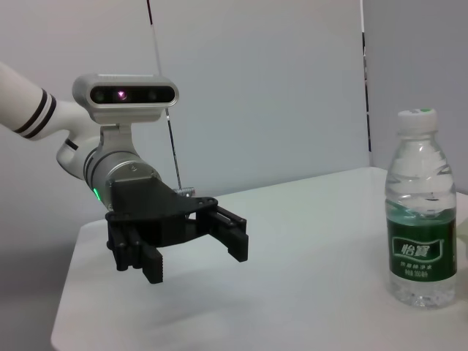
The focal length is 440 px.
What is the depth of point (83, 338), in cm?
44.1
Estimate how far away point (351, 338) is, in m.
0.386
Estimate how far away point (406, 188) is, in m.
0.392
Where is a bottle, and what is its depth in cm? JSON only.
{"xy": [420, 227], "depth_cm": 39.2}
